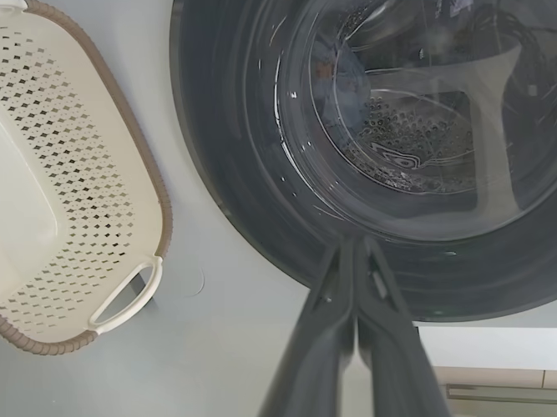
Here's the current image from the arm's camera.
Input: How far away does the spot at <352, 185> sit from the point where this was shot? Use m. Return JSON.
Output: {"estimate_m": 0.423}
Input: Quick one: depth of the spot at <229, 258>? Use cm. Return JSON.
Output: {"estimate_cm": 52.2}
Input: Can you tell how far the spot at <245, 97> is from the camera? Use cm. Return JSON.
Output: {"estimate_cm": 36.2}
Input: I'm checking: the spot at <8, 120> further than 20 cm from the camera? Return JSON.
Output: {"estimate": true}
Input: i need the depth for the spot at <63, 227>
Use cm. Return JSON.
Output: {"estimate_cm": 50.4}
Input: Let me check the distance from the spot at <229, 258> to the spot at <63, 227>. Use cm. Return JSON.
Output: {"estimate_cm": 18.9}
